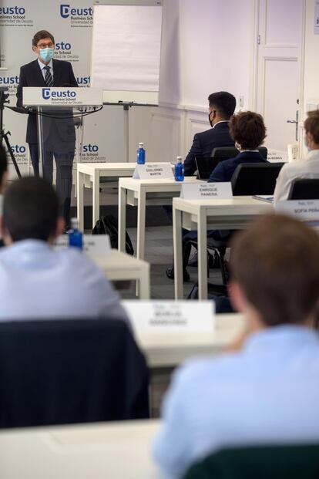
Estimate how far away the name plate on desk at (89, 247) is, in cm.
671.2
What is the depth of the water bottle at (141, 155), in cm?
1322.3
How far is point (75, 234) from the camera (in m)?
6.515
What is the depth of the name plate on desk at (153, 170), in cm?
1203.4
